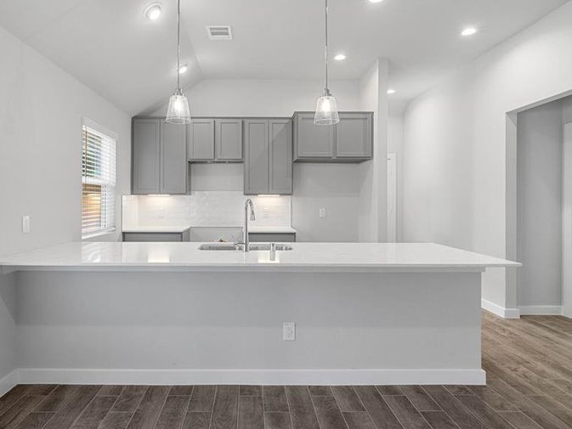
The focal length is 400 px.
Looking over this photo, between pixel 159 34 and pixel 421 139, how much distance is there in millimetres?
4325

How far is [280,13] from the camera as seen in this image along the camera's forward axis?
3.53 metres

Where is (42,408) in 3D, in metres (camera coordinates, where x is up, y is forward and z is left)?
(-1.17, 2.35, 1.47)

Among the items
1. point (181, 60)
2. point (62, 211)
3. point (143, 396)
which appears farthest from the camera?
point (181, 60)

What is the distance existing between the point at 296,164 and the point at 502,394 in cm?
360

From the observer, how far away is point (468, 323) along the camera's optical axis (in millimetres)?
2895

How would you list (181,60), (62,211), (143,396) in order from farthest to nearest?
1. (181,60)
2. (62,211)
3. (143,396)

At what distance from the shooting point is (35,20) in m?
2.49

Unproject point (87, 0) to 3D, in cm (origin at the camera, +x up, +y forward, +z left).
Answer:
(146, 258, 135)

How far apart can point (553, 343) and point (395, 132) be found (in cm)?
428

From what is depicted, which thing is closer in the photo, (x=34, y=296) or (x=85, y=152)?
(x=34, y=296)

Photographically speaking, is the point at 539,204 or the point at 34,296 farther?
the point at 539,204

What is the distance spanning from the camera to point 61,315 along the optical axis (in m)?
2.65

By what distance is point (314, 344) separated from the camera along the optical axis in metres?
2.80

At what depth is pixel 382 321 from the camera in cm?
284

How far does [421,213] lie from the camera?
6447mm

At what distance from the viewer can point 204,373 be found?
274 centimetres

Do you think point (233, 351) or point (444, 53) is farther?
point (444, 53)

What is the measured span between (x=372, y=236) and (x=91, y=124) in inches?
135

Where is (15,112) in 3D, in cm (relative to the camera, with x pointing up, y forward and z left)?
(69, 256, 183)

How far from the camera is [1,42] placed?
239 cm

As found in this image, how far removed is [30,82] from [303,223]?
3.75m

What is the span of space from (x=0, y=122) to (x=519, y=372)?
399 cm
